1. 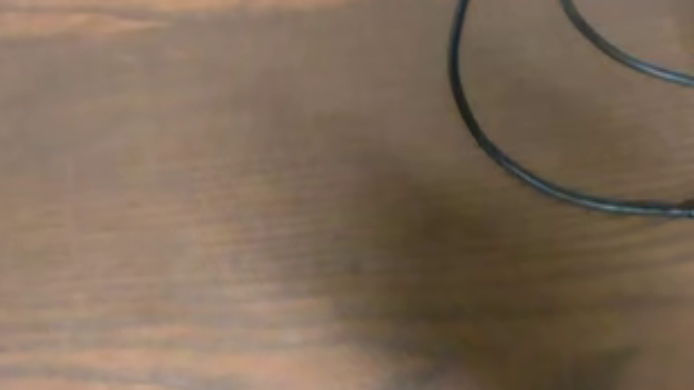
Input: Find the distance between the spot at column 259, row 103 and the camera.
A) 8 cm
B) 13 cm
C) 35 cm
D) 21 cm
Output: C
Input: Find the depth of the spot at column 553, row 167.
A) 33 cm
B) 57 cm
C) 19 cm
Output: A
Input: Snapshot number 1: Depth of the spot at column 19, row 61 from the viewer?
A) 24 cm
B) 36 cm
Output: B
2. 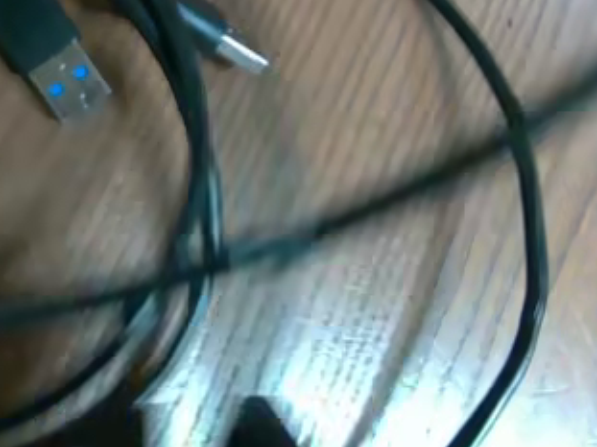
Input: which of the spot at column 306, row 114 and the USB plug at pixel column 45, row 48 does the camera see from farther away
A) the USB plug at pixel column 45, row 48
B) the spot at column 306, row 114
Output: B
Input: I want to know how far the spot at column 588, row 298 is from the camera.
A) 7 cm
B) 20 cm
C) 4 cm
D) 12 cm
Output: B
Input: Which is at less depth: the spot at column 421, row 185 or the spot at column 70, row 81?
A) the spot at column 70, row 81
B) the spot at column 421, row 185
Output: A
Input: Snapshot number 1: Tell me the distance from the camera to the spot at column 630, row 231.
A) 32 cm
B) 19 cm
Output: A
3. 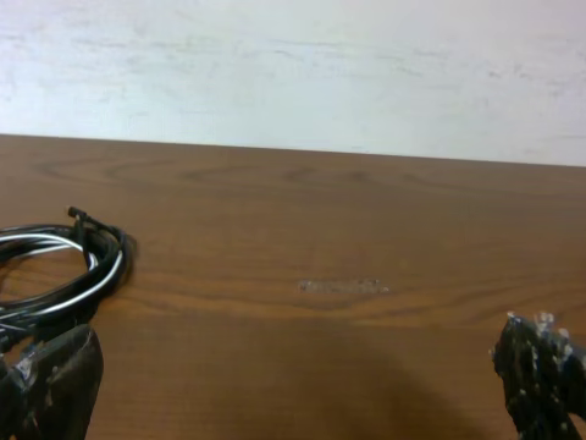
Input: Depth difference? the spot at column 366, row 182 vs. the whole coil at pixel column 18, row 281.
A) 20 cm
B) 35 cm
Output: A
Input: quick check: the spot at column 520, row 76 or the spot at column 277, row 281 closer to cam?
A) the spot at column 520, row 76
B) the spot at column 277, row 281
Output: B
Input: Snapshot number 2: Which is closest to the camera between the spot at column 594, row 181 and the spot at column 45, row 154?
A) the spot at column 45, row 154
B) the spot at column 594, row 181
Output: A
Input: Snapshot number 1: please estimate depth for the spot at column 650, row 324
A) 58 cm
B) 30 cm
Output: B
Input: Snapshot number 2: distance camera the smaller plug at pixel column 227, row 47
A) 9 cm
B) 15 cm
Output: B
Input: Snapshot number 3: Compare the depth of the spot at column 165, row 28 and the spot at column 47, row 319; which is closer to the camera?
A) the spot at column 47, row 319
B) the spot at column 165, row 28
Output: A
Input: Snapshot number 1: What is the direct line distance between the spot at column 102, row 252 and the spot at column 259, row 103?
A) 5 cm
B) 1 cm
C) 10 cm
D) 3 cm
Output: C
